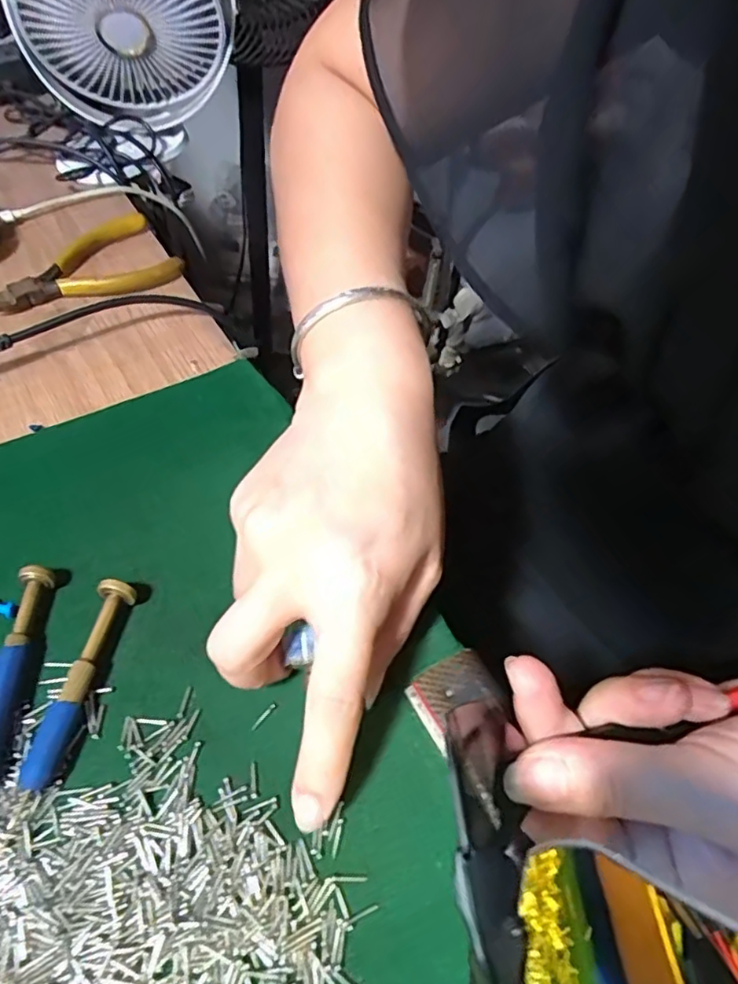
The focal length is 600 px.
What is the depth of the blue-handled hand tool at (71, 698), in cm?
22.7
